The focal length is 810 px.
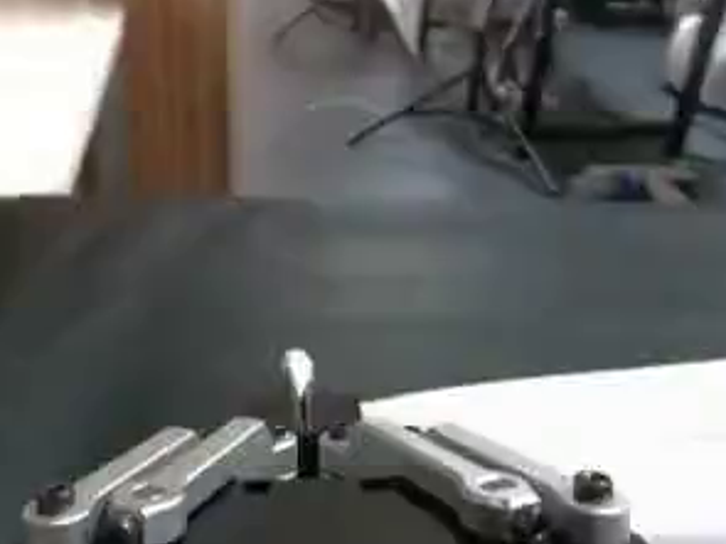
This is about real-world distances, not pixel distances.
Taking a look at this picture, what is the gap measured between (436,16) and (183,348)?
323.6cm

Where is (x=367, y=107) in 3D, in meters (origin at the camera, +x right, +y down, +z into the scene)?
(0.012, -0.572, 2.804)

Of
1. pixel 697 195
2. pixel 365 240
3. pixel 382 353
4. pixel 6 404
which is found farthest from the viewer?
pixel 697 195

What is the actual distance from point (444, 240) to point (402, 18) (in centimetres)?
281.2

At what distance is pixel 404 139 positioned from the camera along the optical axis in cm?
257.6

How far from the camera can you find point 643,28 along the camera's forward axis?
3.808 meters

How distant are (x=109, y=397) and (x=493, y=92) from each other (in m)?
2.403

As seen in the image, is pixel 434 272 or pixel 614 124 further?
pixel 614 124

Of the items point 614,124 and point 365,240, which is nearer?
point 365,240

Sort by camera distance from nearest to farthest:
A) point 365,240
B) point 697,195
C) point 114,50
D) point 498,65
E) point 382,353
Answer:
1. point 382,353
2. point 365,240
3. point 114,50
4. point 697,195
5. point 498,65

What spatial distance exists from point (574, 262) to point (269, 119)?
226.3 centimetres

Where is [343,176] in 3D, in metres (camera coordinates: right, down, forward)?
(-0.062, -0.278, 2.344)

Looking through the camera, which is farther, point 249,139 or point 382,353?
point 249,139

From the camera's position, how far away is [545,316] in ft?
1.499

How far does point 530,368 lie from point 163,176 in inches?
29.49

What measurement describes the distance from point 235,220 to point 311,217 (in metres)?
0.049

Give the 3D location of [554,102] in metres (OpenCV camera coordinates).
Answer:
(0.674, -0.609, 2.961)

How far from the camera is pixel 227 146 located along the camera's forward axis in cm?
98.4

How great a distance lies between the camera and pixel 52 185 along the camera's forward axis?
544mm

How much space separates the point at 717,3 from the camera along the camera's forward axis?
7.739 feet

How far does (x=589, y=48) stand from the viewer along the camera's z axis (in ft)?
11.616

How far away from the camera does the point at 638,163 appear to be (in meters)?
2.547

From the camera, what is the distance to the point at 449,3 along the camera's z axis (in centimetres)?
338.6
